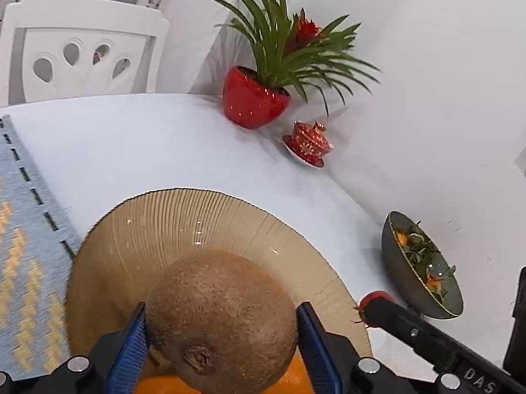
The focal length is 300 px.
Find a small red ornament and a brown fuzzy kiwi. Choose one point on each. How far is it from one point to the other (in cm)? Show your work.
Small red ornament: pixel (308, 143), depth ≈ 60.4 cm
Brown fuzzy kiwi: pixel (220, 319), depth ≈ 9.0 cm
Offset across the image ≈ 29.6 cm
Depth offset = 60.4 − 9.0 = 51.4 cm
Total distance = √(offset across the image² + depth offset²) = √(29.6² + 51.4²) = 59.3 cm
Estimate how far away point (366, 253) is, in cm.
53.6
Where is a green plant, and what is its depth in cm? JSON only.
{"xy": [297, 54], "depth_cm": 49.5}
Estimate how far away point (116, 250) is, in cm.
22.8
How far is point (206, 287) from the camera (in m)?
0.09
